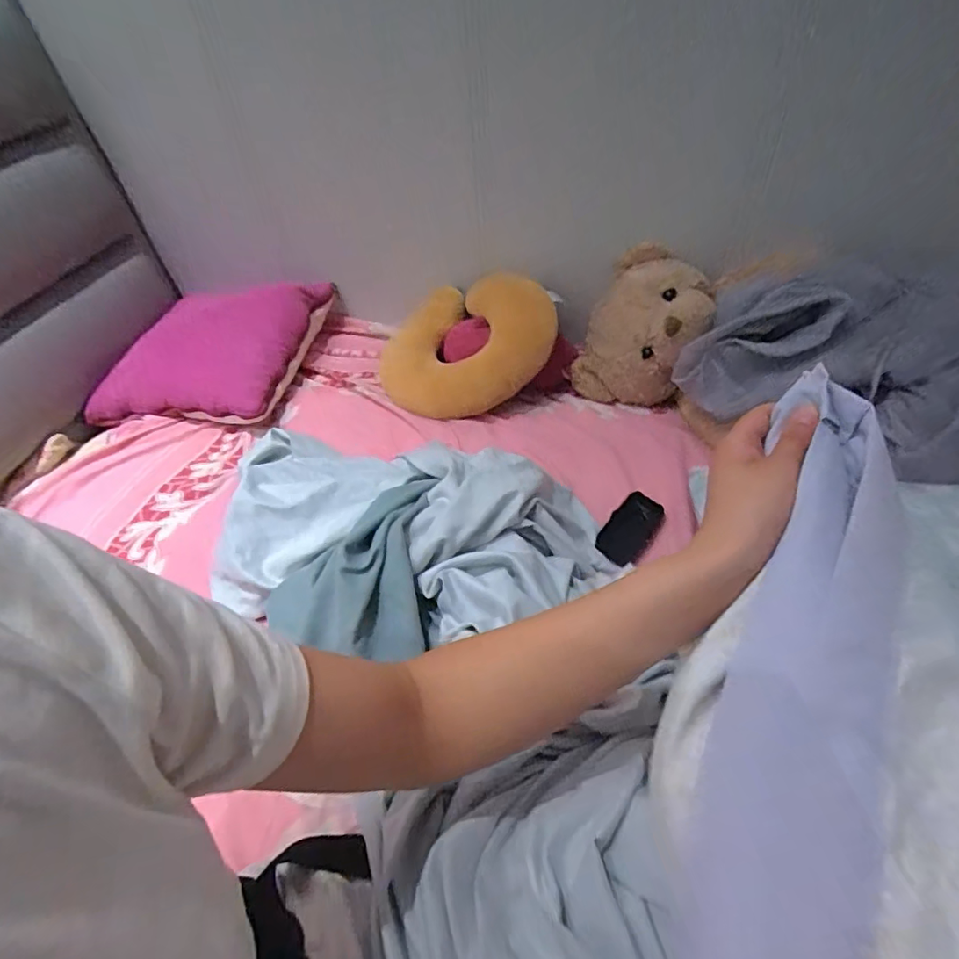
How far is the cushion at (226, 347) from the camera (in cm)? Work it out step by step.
Opposite edges: (86, 420), (334, 287)
Real size ~ 50.5 cm
Size in the image = sqrt((334 - 86)**2 + (420 - 287)**2) = 281 px
Focal length ~ 530 px
Depth = focal length * real size / size in the image = 530 * 50.5 / 281 = 95.2 cm
